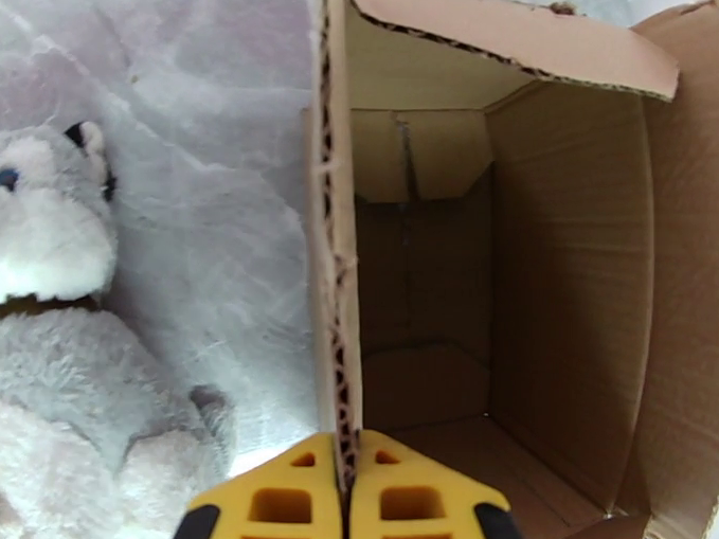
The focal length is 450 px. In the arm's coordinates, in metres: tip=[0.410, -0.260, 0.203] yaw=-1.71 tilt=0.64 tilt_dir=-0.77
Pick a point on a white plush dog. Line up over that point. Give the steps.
White plush dog: pixel (93, 449)
Spot straight below the gripper: (225, 313)
Error right in the image ≈ -0.075 m
Error up in the image ≈ -0.037 m
Image right, in the arm's axes = (cos(yaw), sin(yaw)) = (cos(-1.71), sin(-1.71)) = (-0.139, -0.990)
Image up, in the arm's axes = (-sin(yaw), cos(yaw)) = (0.990, -0.139)
Move = error right · image right + error up · image up = -0.075 · (-0.139, -0.990) + (-0.037) · (0.990, -0.139) = (-0.026, 0.079) m
Goal = tip + move = (0.410, -0.260) + (-0.026, 0.079) = (0.384, -0.181) m
Length of the move = √((-0.026)² + 0.079²) = 0.083 m
Lined up before the move (within 0.02 m)? 0.083 ≥ 0.02, so no
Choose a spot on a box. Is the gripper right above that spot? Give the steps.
Box: pixel (550, 123)
Spot straight below the gripper: (225, 313)
Error right in the image ≈ 0.142 m
Error up in the image ≈ 0.108 m
Image right, in the arm's axes = (cos(yaw), sin(yaw)) = (cos(-1.71), sin(-1.71)) = (-0.139, -0.990)
Image up, in the arm's axes = (-sin(yaw), cos(yaw)) = (0.990, -0.139)
Move = error right · image right + error up · image up = 0.142 · (-0.139, -0.990) + 0.108 · (0.990, -0.139) = (0.087, -0.156) m
Goal = tip + move = (0.410, -0.260) + (0.087, -0.156) = (0.497, -0.416) m
Length of the move = √(0.087² + (-0.156)²) = 0.179 m
Lined up (within 0.02 m)? 0.179 ≥ 0.02, so no
